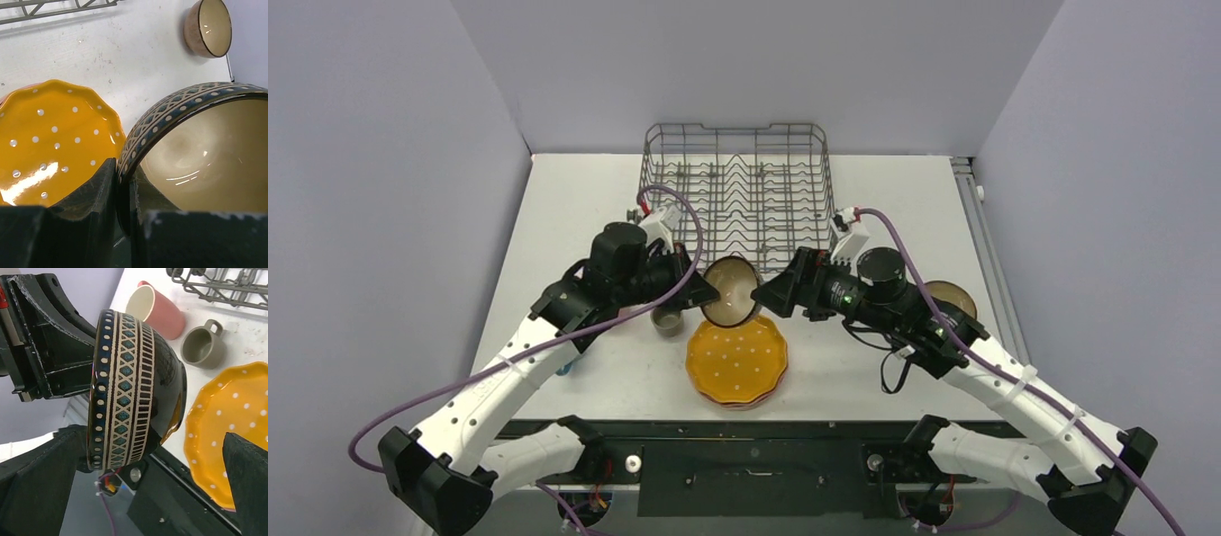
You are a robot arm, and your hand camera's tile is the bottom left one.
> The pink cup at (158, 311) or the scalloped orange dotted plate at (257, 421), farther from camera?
The pink cup
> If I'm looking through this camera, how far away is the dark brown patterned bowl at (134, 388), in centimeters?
14.2 centimeters
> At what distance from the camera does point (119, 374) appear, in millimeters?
139 millimeters
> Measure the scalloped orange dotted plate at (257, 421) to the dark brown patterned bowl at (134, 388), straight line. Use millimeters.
252 millimeters
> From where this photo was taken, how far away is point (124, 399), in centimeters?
14.0 centimeters
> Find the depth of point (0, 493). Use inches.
3.0 inches
